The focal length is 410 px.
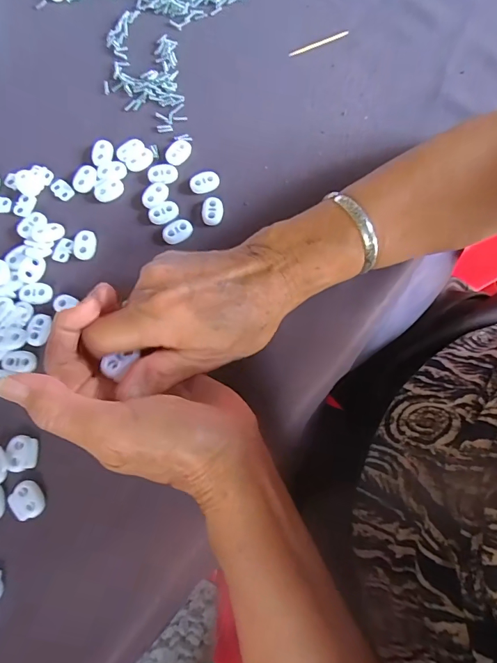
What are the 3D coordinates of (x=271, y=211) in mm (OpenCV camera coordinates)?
(18, -93, 315)

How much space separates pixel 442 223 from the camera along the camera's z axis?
0.871 ft

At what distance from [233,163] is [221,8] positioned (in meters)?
0.163

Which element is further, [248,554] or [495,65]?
[495,65]

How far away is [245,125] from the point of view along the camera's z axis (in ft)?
1.101

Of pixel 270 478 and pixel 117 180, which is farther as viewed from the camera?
pixel 117 180

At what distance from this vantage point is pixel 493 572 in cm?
19.8

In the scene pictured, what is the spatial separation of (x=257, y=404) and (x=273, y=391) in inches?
0.57

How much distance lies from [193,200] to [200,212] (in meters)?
0.013

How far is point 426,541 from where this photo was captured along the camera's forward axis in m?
0.249

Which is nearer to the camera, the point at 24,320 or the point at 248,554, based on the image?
the point at 248,554

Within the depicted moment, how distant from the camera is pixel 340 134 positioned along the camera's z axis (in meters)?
0.335

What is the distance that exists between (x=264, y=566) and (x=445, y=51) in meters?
0.424

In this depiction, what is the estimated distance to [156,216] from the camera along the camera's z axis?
30.5cm

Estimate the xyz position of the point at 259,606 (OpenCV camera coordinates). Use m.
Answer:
(0.005, 0.130, 0.193)

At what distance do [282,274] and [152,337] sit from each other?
0.276 feet

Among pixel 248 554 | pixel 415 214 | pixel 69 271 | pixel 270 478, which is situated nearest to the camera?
pixel 248 554

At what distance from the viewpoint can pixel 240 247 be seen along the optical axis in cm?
25.4

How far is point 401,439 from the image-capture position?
0.288 meters

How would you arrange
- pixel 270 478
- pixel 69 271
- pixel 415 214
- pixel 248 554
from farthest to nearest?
1. pixel 69 271
2. pixel 415 214
3. pixel 270 478
4. pixel 248 554

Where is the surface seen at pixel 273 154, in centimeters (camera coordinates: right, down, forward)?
(2.0, -14.2, 32.8)

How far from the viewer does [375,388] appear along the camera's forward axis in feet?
1.189

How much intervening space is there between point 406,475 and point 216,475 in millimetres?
150
